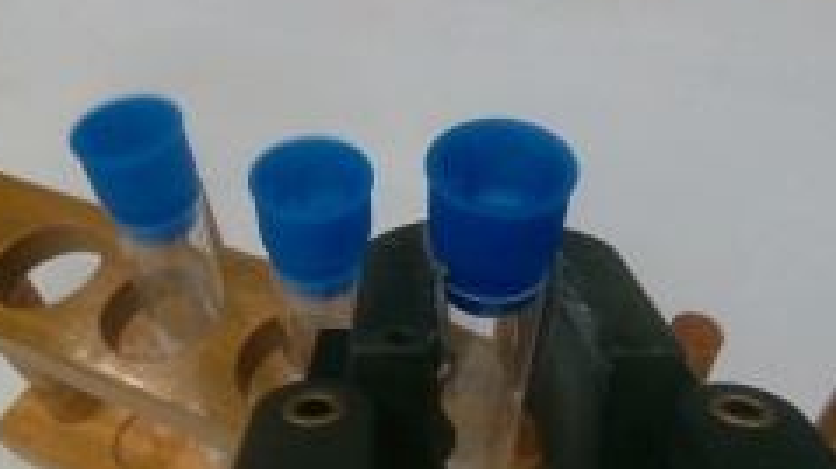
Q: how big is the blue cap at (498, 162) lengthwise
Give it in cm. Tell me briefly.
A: 1.9 cm, roughly.
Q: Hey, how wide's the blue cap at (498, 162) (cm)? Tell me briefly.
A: I'd put it at 1.3 cm.
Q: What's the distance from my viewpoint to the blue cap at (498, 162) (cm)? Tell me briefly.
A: Somewhere near 7.5 cm.
